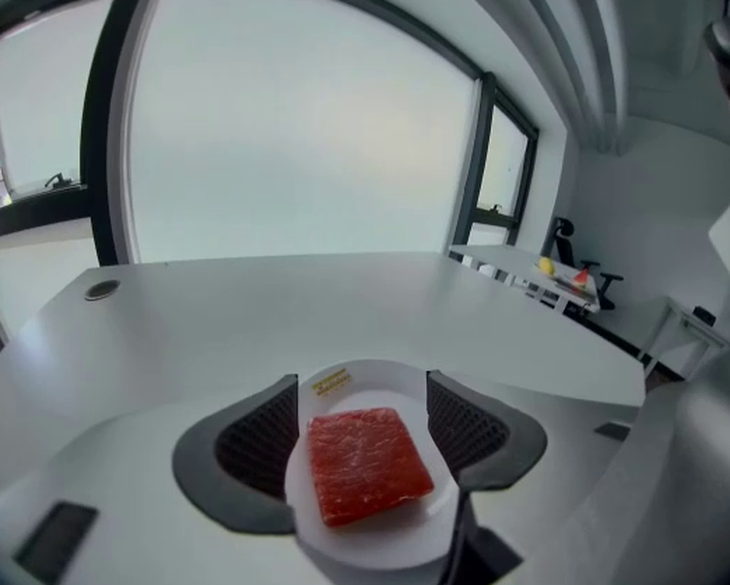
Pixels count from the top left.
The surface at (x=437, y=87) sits 74.4 centimeters from the camera.
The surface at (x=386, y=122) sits 73.2 centimeters from the camera.
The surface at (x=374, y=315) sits 30.2 centimeters from the camera.
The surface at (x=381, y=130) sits 74.1 centimeters from the camera.
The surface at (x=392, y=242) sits 106.4 centimeters from the camera.
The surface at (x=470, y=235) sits 137.2 centimeters from the camera.
